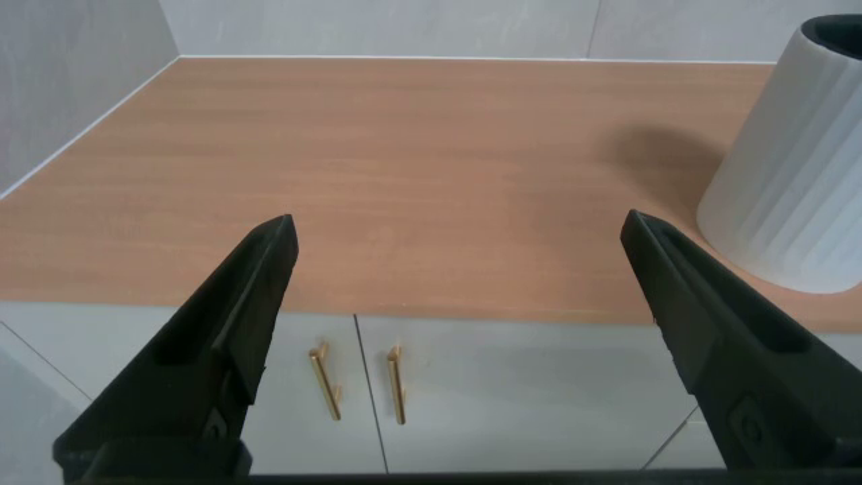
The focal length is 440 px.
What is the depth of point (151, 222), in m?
0.494
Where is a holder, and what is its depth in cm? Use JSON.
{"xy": [795, 175], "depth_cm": 36.9}
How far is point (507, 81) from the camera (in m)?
0.807
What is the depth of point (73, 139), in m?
0.639
